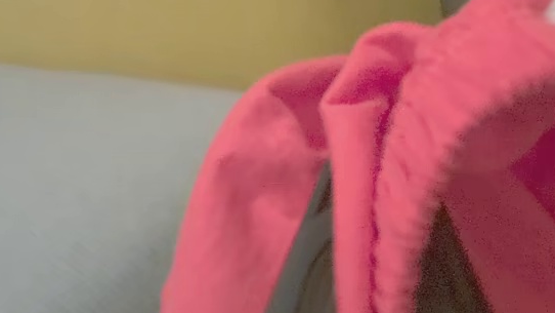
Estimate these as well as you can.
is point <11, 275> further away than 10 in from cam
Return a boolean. true
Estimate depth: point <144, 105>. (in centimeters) About 70.5 cm from the camera.
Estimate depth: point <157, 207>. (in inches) Roughly 20.2 in from the viewpoint.
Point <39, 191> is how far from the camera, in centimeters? Roughly 57.1 cm.
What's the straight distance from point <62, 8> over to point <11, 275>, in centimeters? Just about 63.6 cm.
